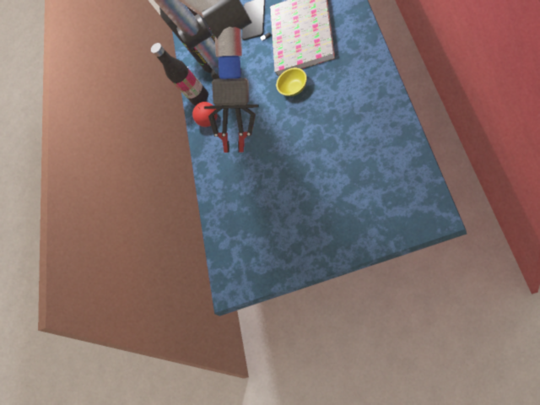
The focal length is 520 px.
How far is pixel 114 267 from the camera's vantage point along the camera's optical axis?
1.377m

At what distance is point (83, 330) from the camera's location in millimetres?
1180

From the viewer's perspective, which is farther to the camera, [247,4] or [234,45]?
[247,4]

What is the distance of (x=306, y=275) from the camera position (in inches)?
46.82

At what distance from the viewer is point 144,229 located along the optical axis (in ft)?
5.250

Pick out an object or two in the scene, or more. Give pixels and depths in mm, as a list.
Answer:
- phone (256, 18): 1567 mm
- bowl (291, 82): 1423 mm

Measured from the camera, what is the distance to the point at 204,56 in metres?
1.418

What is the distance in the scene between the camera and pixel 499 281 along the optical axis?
1721 mm

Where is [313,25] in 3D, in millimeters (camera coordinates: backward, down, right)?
(-1449, -495, 122)

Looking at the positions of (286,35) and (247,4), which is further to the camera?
(247,4)

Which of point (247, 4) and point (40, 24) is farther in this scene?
point (40, 24)

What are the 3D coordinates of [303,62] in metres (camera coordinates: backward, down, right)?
(-1.412, -0.380, 0.091)

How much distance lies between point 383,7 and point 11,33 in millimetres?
2553

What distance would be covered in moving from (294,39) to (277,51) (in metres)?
0.059

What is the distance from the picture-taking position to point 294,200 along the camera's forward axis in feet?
4.198

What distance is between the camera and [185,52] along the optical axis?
1.643 meters

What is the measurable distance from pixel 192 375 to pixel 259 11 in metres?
1.358

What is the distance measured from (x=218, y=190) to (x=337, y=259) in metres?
0.391
